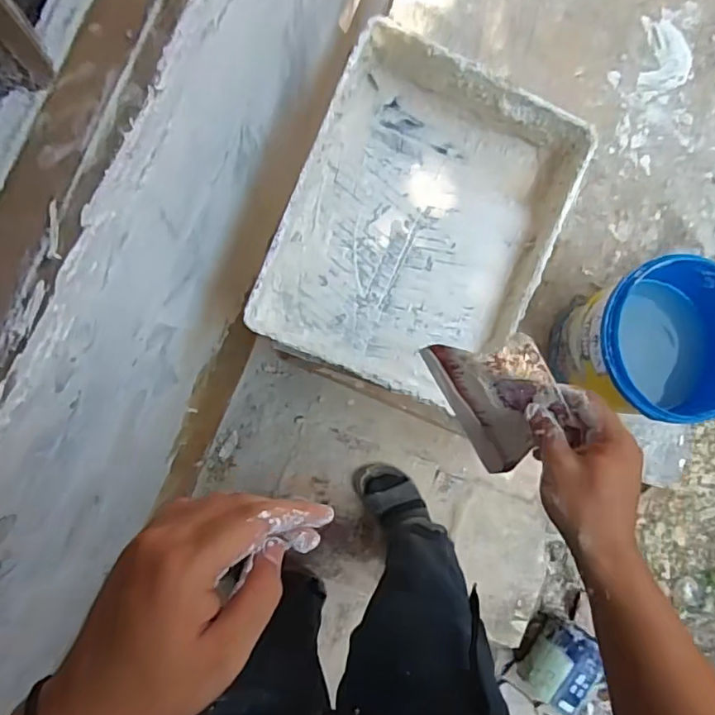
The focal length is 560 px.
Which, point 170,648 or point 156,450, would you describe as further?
point 156,450

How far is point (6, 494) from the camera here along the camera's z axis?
42.4cm

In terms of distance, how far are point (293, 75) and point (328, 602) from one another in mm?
930

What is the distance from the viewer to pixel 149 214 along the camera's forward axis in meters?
0.474

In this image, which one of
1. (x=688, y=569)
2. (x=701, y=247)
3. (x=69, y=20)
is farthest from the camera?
(x=688, y=569)

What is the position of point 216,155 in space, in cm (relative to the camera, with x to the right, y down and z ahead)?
(-13.5, -19.4, 55.9)

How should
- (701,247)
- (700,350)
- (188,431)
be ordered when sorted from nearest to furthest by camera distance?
(700,350) < (701,247) < (188,431)

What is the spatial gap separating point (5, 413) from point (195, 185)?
0.267 metres

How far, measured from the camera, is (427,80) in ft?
2.111

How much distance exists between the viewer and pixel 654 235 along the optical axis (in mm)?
705

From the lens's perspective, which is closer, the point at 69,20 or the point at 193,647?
the point at 193,647

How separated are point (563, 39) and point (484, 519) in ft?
2.849

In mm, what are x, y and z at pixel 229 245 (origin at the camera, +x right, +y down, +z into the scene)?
(-162, -141, 729)

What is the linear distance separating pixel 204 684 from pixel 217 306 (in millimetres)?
614

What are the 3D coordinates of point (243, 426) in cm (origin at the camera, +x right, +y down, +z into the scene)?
(-22.9, 14.2, 114.0)

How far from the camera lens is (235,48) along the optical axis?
20.04 inches

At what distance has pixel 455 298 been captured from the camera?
2.105 feet

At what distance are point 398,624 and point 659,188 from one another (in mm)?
637

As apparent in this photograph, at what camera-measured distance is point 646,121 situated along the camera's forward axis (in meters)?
0.718

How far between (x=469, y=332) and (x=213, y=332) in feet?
1.254

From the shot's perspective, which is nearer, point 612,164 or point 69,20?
point 69,20

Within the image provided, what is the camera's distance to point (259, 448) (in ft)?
3.745

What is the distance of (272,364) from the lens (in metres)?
1.154
